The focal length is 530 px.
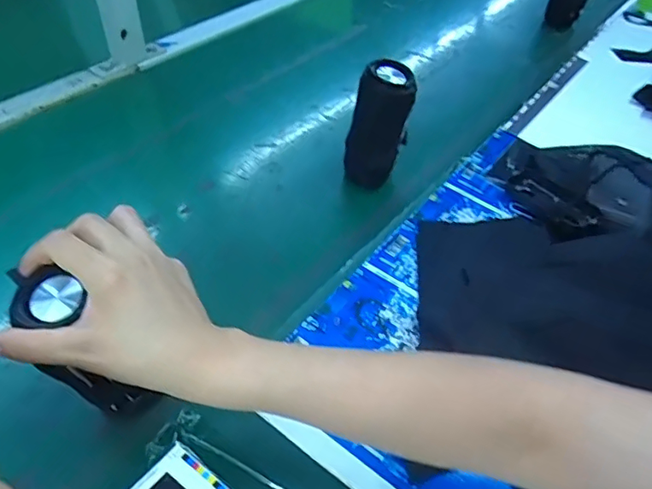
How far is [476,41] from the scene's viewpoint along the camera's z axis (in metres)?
0.934

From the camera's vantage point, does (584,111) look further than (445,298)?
Yes

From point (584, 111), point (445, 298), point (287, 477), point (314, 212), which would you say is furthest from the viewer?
point (584, 111)

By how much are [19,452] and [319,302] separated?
0.273 m

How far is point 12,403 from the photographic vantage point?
0.405 m

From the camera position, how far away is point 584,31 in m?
0.993

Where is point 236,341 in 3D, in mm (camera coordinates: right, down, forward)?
(-58, 63, 344)

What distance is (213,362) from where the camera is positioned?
0.326 meters

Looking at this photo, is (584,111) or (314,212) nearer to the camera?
(314,212)

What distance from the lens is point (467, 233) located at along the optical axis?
58.8cm

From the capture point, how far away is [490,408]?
32.2 cm

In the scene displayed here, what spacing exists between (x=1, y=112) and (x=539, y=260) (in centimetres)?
68.2

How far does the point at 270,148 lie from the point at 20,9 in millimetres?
979

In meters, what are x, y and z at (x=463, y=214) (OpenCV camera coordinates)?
(0.162, -0.036, 0.625)

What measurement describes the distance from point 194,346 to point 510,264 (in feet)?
1.070

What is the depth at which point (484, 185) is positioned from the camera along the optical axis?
0.661 metres

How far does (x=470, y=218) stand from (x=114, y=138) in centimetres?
57.2

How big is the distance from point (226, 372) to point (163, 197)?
0.646 m

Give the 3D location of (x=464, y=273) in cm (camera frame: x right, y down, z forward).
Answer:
(13.7, 2.8, 52.7)

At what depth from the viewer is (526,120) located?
876 millimetres

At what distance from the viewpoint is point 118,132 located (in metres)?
0.843

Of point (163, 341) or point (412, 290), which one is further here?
point (412, 290)

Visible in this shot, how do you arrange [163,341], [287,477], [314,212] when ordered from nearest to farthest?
[163,341] → [287,477] → [314,212]
